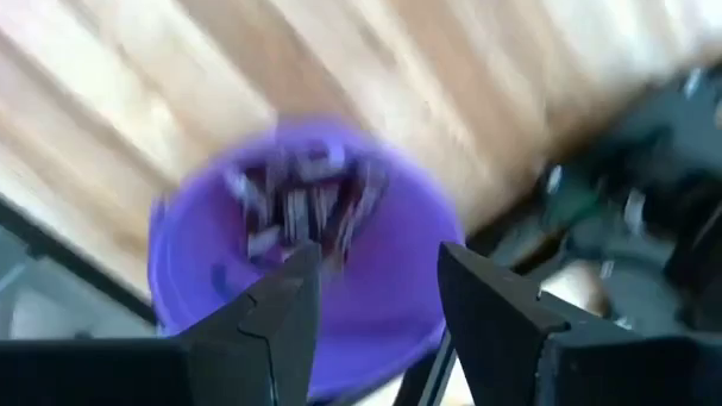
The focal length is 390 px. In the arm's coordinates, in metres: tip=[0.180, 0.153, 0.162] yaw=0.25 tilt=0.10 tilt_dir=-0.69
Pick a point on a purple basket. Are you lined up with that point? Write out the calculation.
Purple basket: pixel (199, 274)
Going straight down, the gripper lands at: (349, 112)
Gap right in the image ≈ -0.087 m
Gap up in the image ≈ -0.066 m
Image right, in the arm's axes = (cos(yaw), sin(yaw)) = (cos(0.25), sin(0.25)) = (0.969, 0.247)
Image up, in the arm's axes = (-sin(yaw), cos(yaw)) = (-0.247, 0.969)
Move = gap right · image right + gap up · image up = -0.087 · (0.969, 0.247) + (-0.066) · (-0.247, 0.969) = (-0.068, -0.085) m
Goal = tip + move = (0.180, 0.153) + (-0.068, -0.085) = (0.112, 0.068) m
Distance to move = √((-0.068)² + (-0.085)²) = 0.109 m
Lined up (within 0.02 m)? 0.109 ≥ 0.02, so no
